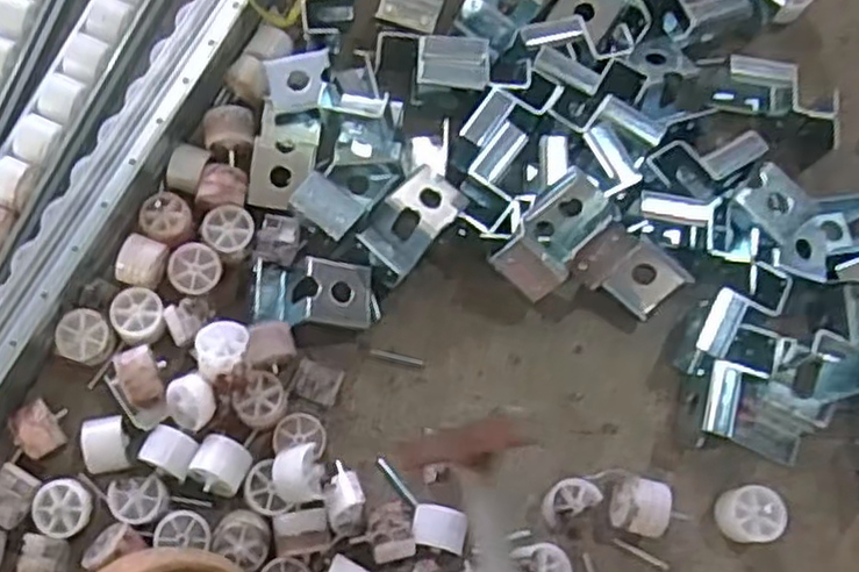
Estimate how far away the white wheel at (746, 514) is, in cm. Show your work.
Endpoints: (713, 514), (788, 514)
True size ≈ 4.9 cm
Size in pixels = 788 - 713 = 75 px
Focal length ≈ 840 px
Distance = focal length * true size / size in pixels = 840 * 4.9 / 75 = 54.9 cm
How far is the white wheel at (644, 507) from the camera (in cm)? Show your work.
Endpoints: (610, 498), (671, 515)
True size ≈ 4.1 cm
Size in pixels = sqrt((671 - 610)^2 + (515 - 498)^2) = 63 px
Distance = focal length * true size / size in pixels = 840 * 4.1 / 63 = 54.7 cm
